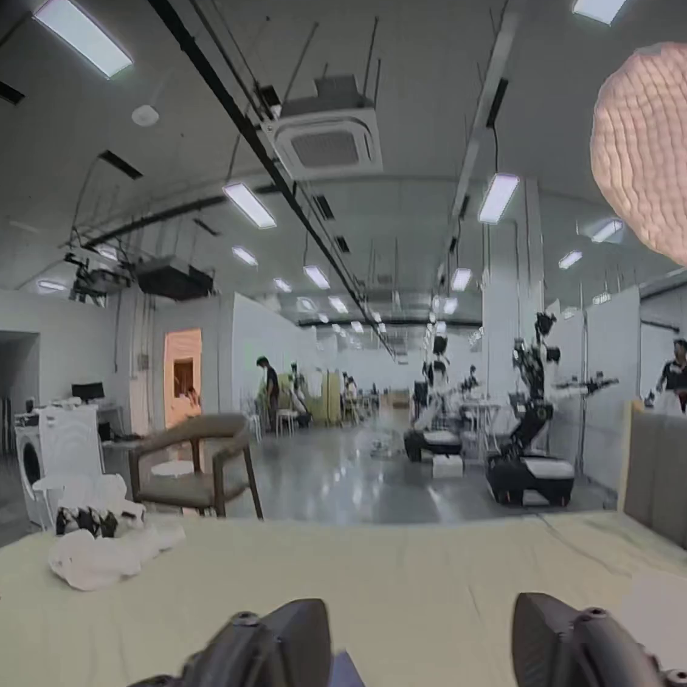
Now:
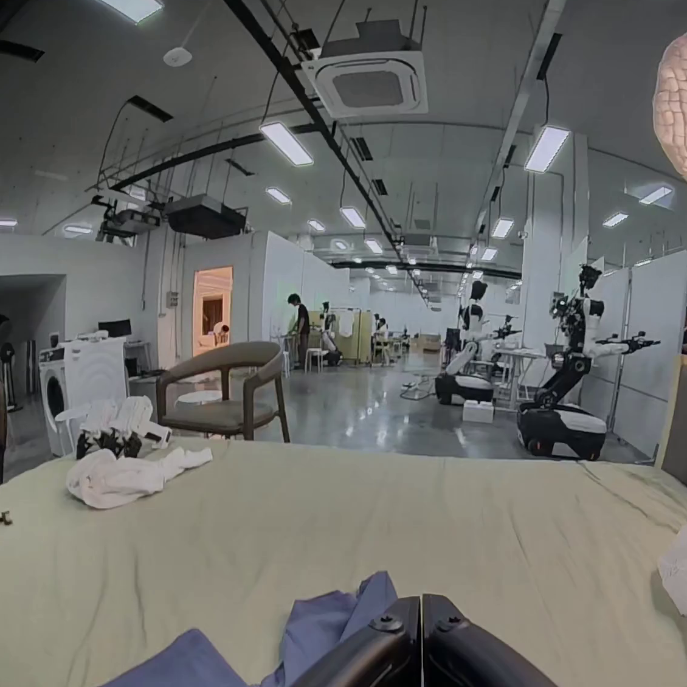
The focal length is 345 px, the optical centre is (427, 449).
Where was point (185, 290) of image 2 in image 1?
[156, 353]
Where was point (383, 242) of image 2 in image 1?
[347, 300]
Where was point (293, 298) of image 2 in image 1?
[261, 361]
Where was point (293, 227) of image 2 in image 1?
[260, 286]
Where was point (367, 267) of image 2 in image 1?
[333, 325]
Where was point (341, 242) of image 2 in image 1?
[307, 300]
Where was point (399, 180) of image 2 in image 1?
[360, 237]
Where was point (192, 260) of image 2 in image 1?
[162, 322]
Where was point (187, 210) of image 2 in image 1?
[156, 271]
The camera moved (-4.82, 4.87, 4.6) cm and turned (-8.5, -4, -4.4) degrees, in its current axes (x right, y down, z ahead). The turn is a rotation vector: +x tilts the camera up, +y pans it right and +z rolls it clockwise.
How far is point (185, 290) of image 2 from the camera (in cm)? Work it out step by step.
Same point in image 1: (156, 353)
Lens distortion: too large to triangulate
Depth by eye ~ 583.5 cm
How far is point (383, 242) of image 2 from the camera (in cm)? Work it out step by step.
Same point in image 1: (347, 300)
Lens distortion: too large to triangulate
Depth by eye ~ 702.9 cm
